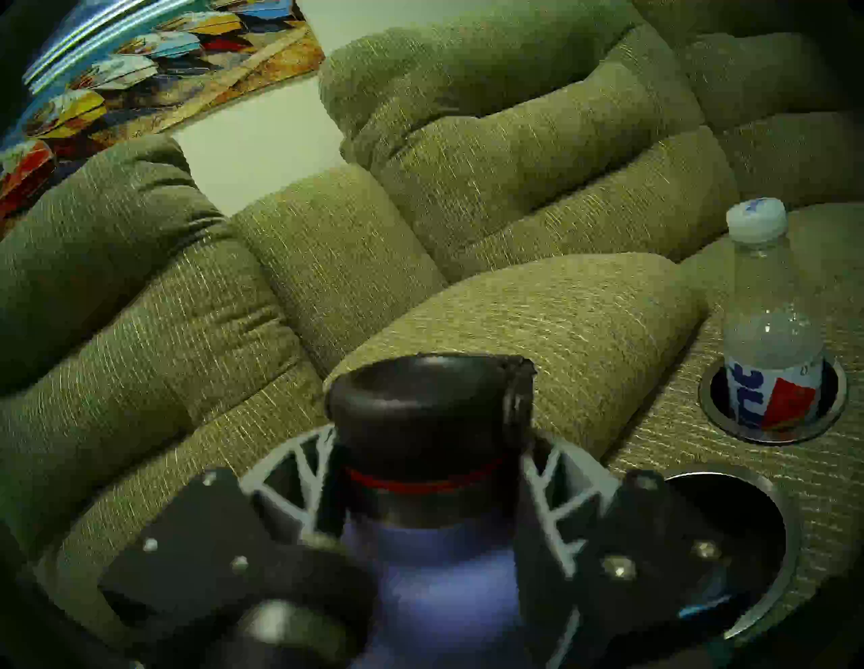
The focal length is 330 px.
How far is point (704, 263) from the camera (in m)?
0.465
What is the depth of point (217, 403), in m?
0.390
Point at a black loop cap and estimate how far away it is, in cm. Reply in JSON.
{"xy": [427, 416], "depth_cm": 7.9}
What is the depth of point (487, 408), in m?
0.085
